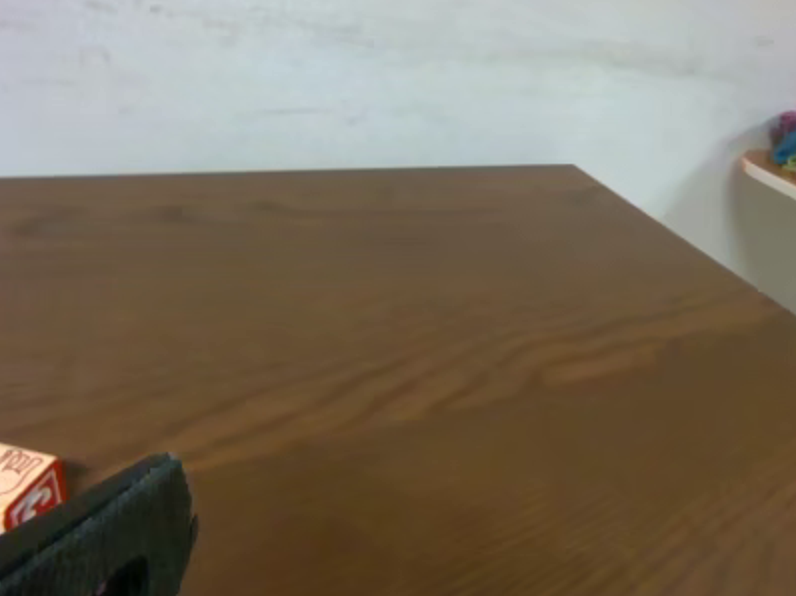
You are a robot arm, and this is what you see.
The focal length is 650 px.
The approach depth from the fingertips to the block @ (3, 487) is about 0.114 meters.
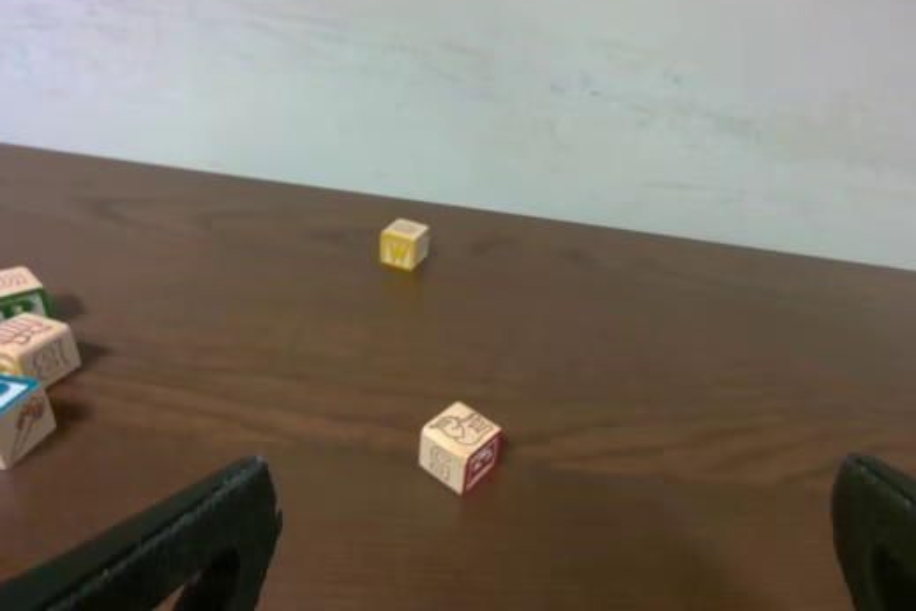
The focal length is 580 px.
The approach depth from the fingertips to the block @ (458, 458) is about 0.151 meters.
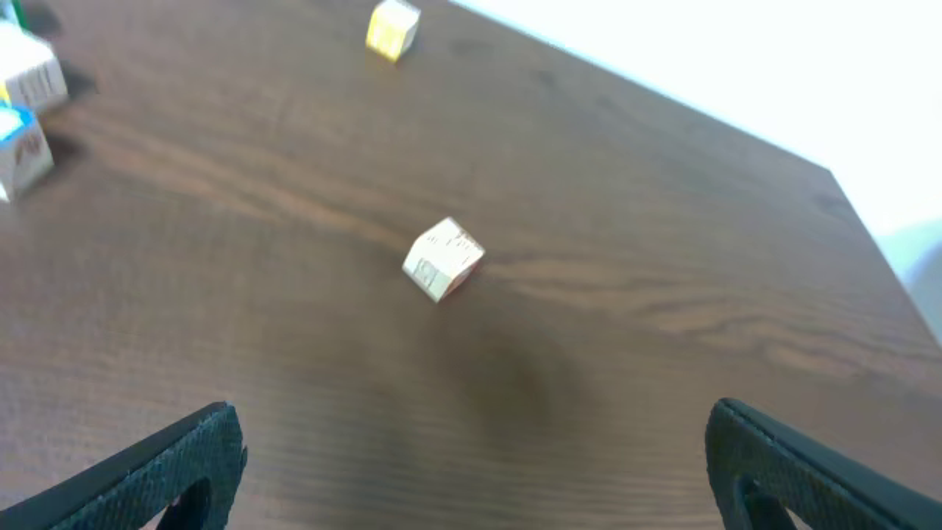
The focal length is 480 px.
The approach depth from the fingertips to the block @ (446, 252) is about 0.172 meters.
